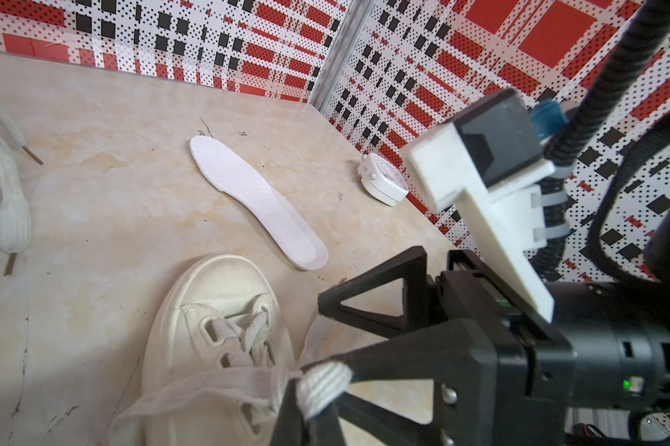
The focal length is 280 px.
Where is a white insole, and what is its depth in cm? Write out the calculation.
Position in the image: (255, 195)
Edges: (193, 137), (324, 265)
Apparent span = sqrt((324 - 193)^2 + (265 - 137)^2) = 183 px
Real span ≈ 23.9 cm
Depth = focal length * real span / apparent span = 280 * 23.9 / 183 = 36.6 cm
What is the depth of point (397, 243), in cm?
46.4
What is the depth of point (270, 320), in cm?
20.9
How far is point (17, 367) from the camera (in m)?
0.168
